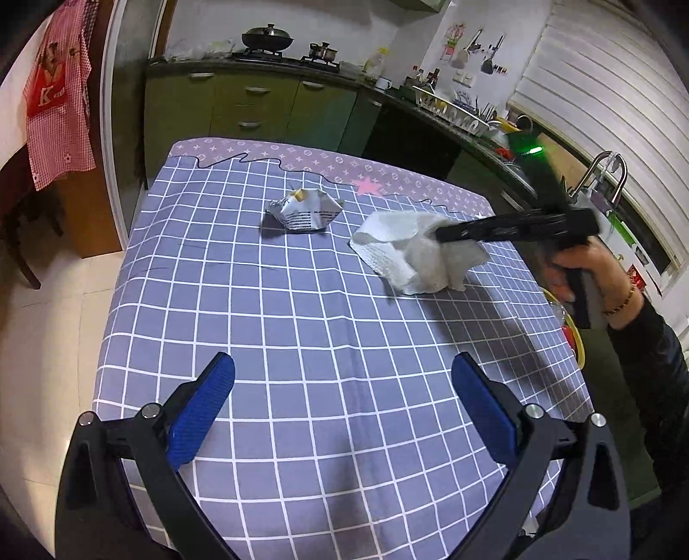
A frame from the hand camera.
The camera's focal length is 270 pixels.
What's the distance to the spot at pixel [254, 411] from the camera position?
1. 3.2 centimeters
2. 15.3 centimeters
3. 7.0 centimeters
2.
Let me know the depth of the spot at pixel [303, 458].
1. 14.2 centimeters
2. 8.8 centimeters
1.
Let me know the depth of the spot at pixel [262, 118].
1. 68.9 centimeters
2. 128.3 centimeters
2.
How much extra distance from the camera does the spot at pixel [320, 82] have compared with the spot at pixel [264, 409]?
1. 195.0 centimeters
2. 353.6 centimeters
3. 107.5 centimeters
3.
